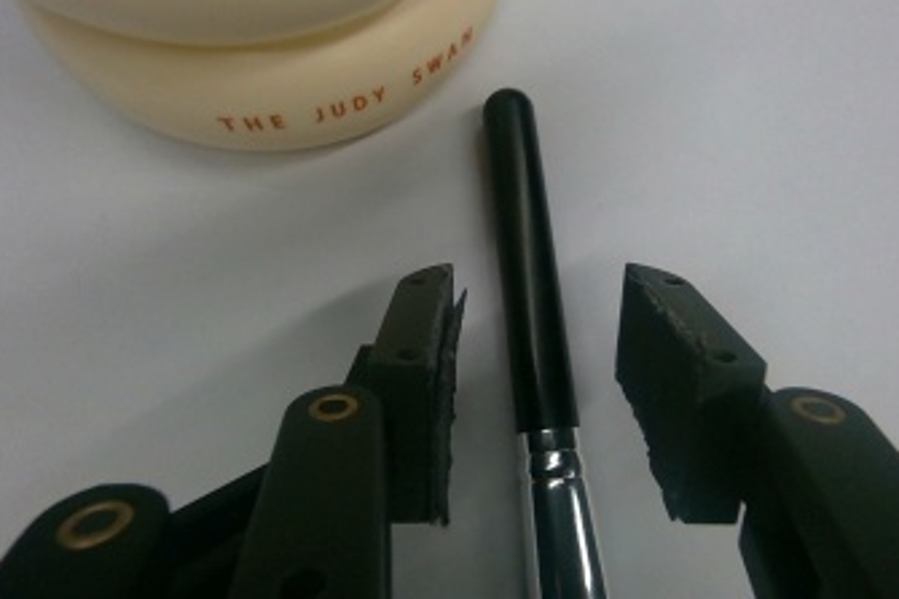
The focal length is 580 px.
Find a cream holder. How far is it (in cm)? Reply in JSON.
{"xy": [304, 92], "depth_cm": 10.6}
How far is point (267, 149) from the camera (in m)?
0.120
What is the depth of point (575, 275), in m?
0.126
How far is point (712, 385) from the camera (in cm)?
7.0
